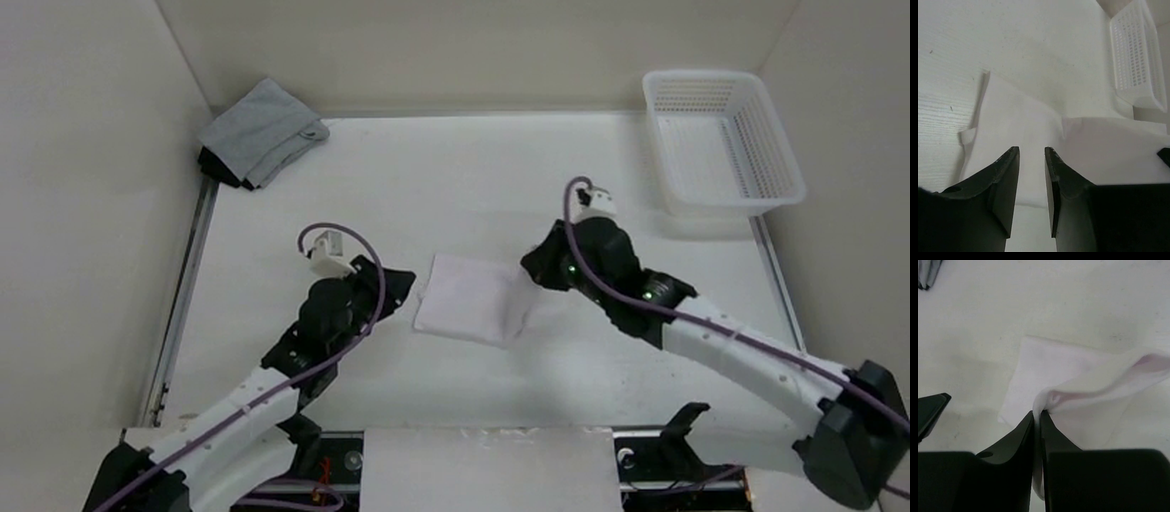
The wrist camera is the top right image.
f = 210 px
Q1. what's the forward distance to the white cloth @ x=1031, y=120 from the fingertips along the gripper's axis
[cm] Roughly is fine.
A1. Approx. 14 centimeters.

